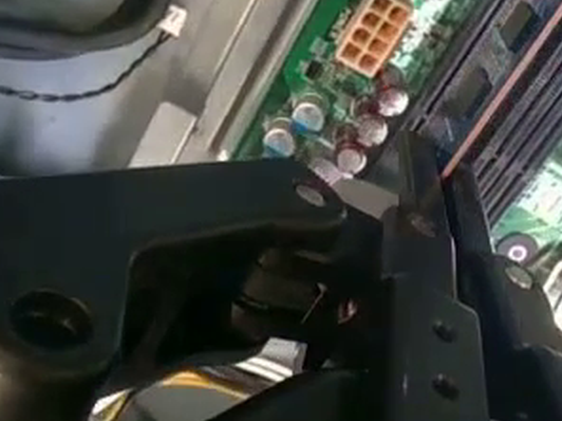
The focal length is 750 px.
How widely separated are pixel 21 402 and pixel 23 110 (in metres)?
0.154

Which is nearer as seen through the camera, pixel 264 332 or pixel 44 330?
pixel 44 330

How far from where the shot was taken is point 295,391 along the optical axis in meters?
0.084

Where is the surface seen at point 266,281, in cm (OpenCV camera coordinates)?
(-0.2, 1.0, 10.8)

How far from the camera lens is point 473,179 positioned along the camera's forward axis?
148 mm

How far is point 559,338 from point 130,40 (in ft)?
0.426

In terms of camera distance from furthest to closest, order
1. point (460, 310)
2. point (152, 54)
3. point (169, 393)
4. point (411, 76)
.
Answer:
point (169, 393) → point (152, 54) → point (411, 76) → point (460, 310)

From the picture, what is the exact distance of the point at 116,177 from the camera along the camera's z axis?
96 mm

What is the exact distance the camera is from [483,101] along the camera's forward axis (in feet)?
0.564

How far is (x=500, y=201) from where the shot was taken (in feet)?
0.616

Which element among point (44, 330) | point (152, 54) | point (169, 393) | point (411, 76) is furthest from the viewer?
point (169, 393)

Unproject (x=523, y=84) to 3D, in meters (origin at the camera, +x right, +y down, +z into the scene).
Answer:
(0.057, -0.030, 0.171)

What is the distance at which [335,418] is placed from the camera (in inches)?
3.23

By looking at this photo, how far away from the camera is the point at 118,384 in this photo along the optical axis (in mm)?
93

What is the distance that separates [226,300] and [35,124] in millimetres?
124

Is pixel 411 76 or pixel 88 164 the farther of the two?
pixel 88 164

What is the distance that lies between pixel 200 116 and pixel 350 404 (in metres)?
0.129

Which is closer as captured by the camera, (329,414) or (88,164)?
(329,414)

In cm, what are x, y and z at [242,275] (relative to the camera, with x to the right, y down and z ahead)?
(-0.5, 0.9, 10.5)

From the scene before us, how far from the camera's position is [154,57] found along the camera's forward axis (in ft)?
0.653

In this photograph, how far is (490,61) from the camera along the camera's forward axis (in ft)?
0.558

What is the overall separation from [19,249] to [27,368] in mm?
15

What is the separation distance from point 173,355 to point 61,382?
0.034 m
